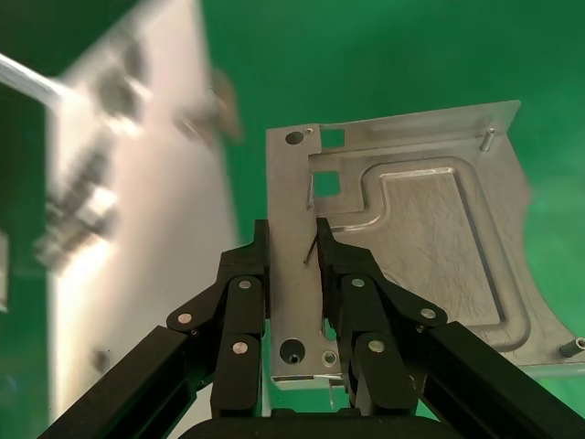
Give me the depth of the spot at pixel (468, 369). (Unit: cm) Just the number.
=> 9.3
dist the spot at pixel (468, 369) to the spot at pixel (505, 83)? (Unit: cm) Just the number.
=> 20.0
Could you estimate how far the spot at pixel (486, 164) is from the camera? (Unit: cm) Just the number.
=> 19.6
Camera-to-spot at pixel (349, 195) range? (Unit: cm) Just the number.
=> 19.9
What distance separates the spot at pixel (505, 83) from the camera? (Unit: cm) Just the number.
=> 23.7
